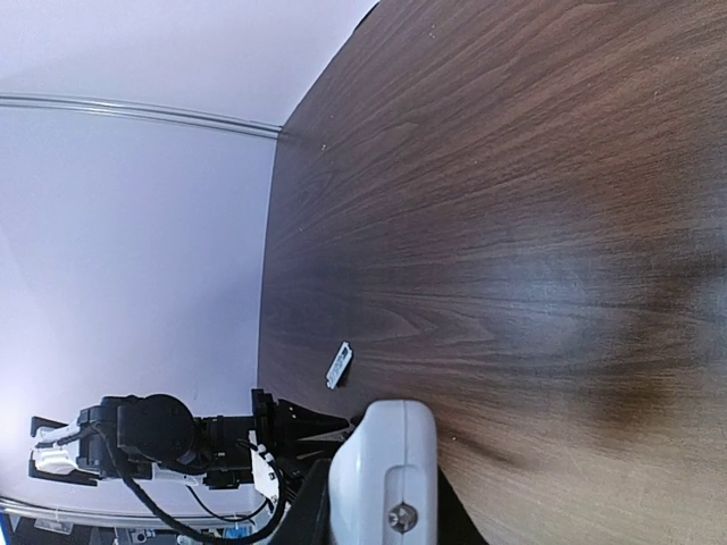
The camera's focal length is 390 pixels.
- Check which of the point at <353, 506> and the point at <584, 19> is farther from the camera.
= point at <584, 19>
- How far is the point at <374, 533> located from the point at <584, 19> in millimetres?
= 267
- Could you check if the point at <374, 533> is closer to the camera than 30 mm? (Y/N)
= N.
